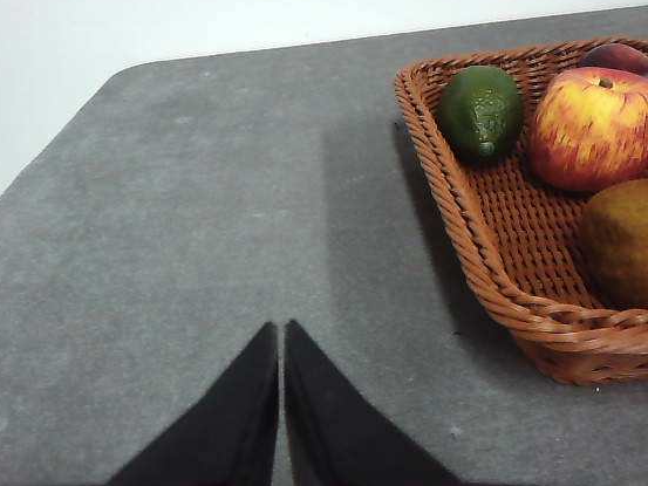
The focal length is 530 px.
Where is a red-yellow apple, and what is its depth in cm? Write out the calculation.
Location: (592, 127)
Edge pixels: (587, 67), (587, 191)
Size in the image = 191 − 67 = 124 px
Actual size ≈ 7.5 cm
Depth = focal length × actual size ÷ size in the image = 530 × 7.5 ÷ 124 = 32.1 cm
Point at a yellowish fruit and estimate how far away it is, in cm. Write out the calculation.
Location: (615, 241)
Edge pixels: (614, 185), (614, 302)
Size in the image = 302 − 185 = 117 px
Actual size ≈ 5.7 cm
Depth = focal length × actual size ÷ size in the image = 530 × 5.7 ÷ 117 = 25.8 cm
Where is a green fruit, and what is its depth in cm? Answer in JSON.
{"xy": [481, 108], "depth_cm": 34.9}
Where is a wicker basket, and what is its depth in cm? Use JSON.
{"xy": [507, 280], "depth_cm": 20.8}
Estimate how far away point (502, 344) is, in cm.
25.7
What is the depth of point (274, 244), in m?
0.349
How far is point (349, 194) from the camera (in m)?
0.387
